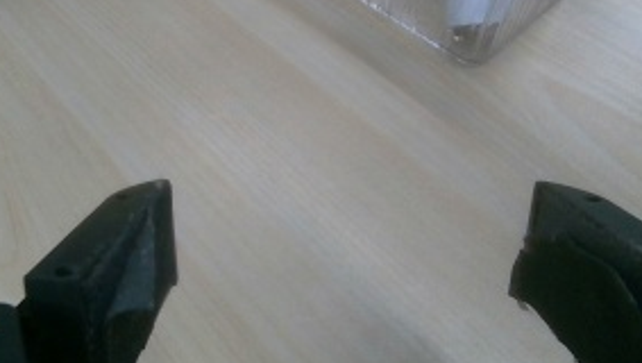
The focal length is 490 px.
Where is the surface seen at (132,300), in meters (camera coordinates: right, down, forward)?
(-0.030, 0.019, 0.078)

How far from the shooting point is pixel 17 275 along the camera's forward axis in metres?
0.162

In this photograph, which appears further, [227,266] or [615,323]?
[227,266]

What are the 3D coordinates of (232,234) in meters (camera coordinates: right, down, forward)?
(-0.030, 0.018, 0.168)

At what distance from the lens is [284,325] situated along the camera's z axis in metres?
0.153

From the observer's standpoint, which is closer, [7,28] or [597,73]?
[597,73]

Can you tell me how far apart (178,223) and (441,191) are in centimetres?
9.3

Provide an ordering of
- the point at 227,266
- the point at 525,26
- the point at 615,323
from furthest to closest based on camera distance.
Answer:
the point at 525,26 → the point at 227,266 → the point at 615,323

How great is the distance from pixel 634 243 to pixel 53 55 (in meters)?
0.226

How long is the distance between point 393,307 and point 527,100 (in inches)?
3.91

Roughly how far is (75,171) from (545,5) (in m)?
0.203

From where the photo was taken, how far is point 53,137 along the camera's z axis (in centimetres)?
19.1

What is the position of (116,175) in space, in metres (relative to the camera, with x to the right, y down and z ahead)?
(-0.076, -0.002, 0.181)

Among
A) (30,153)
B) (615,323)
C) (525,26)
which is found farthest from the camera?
(525,26)

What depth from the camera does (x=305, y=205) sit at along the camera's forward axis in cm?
17.3

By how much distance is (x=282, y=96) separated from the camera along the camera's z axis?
0.198 m

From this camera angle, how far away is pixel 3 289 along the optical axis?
0.524 ft

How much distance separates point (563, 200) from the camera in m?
0.088

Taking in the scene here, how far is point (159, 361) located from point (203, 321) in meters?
0.017

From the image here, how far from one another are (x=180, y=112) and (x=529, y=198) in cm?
13.5

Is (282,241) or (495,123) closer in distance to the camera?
(282,241)

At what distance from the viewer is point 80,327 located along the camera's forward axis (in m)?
0.064

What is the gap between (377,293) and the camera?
157 millimetres
